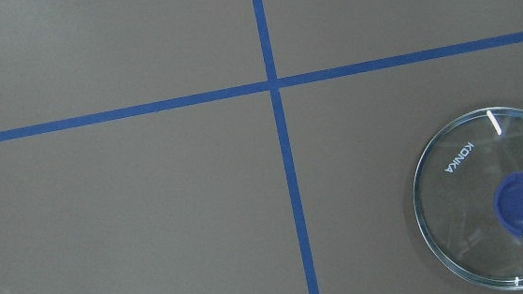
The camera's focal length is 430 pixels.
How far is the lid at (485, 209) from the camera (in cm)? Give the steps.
Real span ≈ 17.2 cm
Endpoints: (485, 109), (485, 286)
Span in the image = 286 − 109 = 177 px
Depth = focal length × real span / span in the image = 430 × 17.2 / 177 = 41.8 cm
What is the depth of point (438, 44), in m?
0.450
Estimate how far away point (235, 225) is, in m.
0.443
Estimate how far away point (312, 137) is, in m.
0.447
